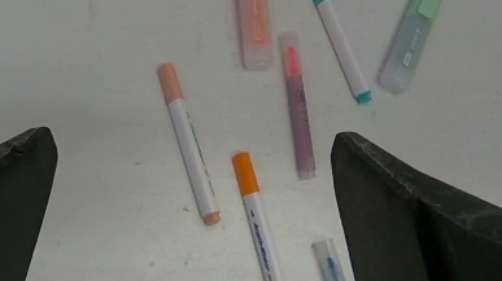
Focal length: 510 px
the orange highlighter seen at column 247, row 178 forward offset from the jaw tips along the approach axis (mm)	99
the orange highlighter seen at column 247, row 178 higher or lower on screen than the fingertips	lower
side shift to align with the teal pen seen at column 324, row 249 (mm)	87 right
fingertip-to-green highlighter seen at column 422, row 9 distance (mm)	355
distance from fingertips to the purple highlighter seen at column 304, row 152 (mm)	246
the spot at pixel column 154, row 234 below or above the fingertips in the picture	below
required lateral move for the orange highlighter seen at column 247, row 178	right
